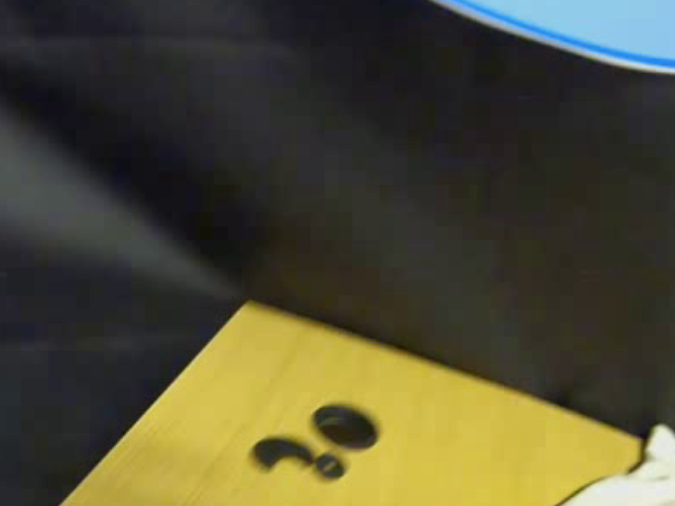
Seen from the camera, point (264, 128) lies at a depth of 40.6 cm.
Between point (144, 101) and point (168, 271), the nearer to the camera turns out to be point (144, 101).
Measured from the camera, the farther of point (548, 88) and point (380, 341) is point (380, 341).
Judging by eye, point (44, 111) is 40.6 cm from the camera.
